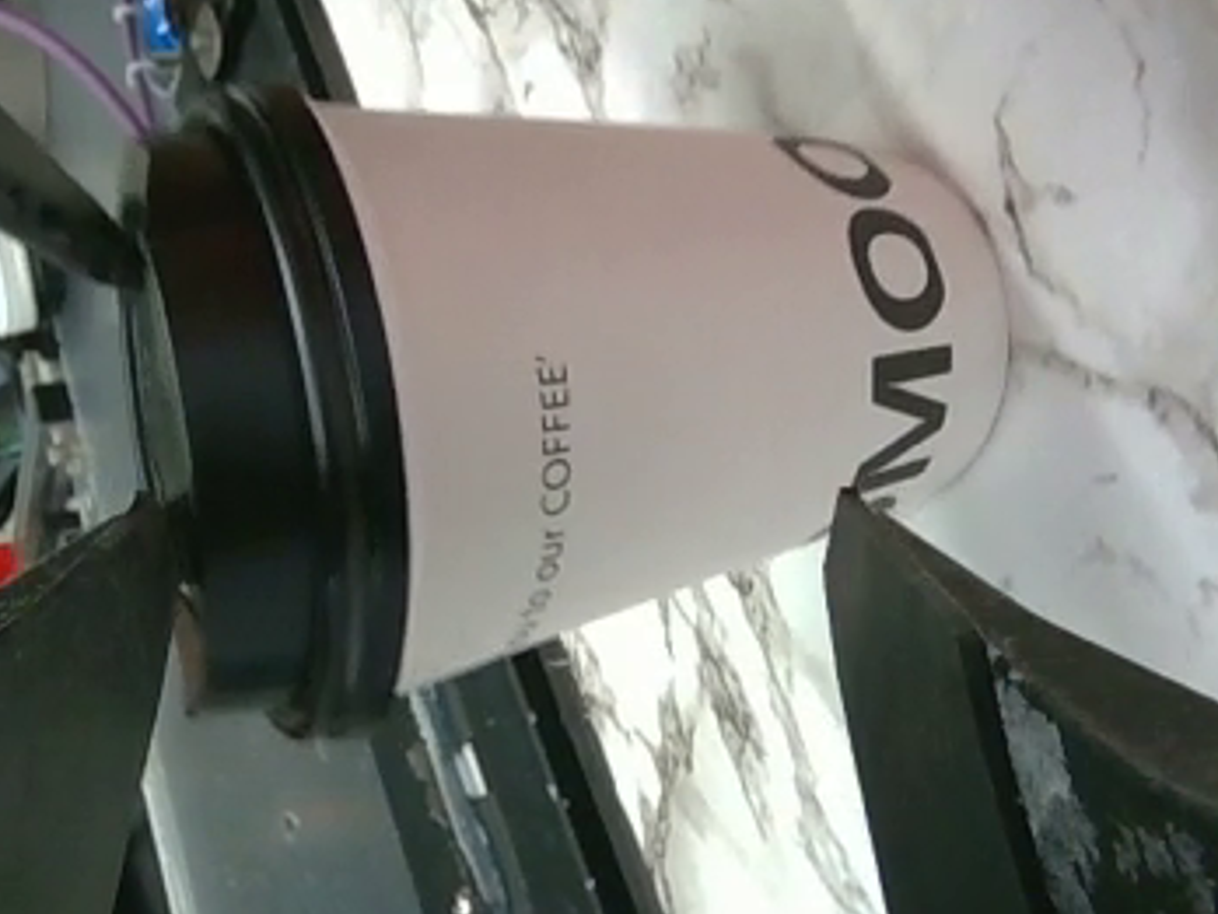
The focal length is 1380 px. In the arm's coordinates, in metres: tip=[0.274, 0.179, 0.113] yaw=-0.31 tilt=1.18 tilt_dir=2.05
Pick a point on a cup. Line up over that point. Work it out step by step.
Cup: pixel (491, 379)
Going straight down, the gripper lands at: (1124, 437)
Error right in the image ≈ -0.015 m
Error up in the image ≈ 0.016 m
Image right, in the arm's axes = (cos(yaw), sin(yaw)) = (cos(-0.31), sin(-0.31)) = (0.952, -0.305)
Image up, in the arm's axes = (-sin(yaw), cos(yaw)) = (0.305, 0.952)
Move = error right × image right + error up × image up = -0.015 × (0.952, -0.305) + 0.016 × (0.305, 0.952) = (-0.009, 0.020) m
Target = tip + move = (0.274, 0.179) + (-0.009, 0.020) = (0.265, 0.199) m
Length of the move = √((-0.009)² + 0.020²) = 0.022 m
Lined up before the move (within 0.02 m)? 0.022 ≥ 0.02, so no
